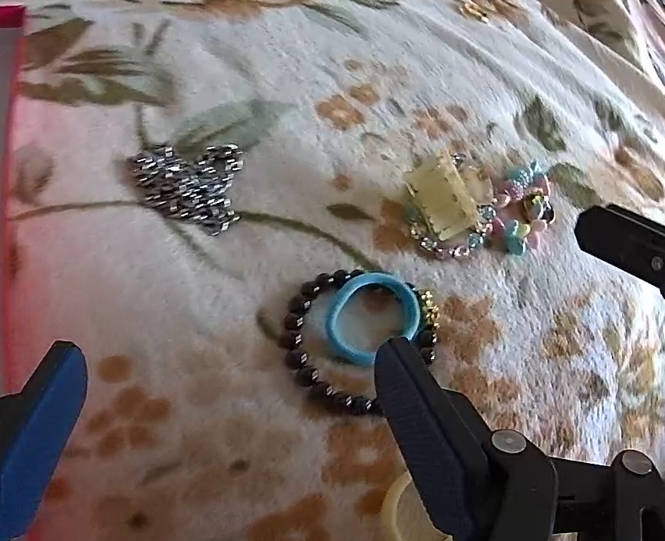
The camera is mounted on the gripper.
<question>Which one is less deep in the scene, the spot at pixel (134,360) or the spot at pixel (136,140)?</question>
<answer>The spot at pixel (134,360)</answer>
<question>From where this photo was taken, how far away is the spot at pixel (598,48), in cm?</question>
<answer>49.8 centimetres</answer>
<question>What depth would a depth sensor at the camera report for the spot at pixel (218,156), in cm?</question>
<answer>23.3 centimetres</answer>
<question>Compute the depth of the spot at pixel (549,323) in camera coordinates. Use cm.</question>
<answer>24.6 centimetres</answer>
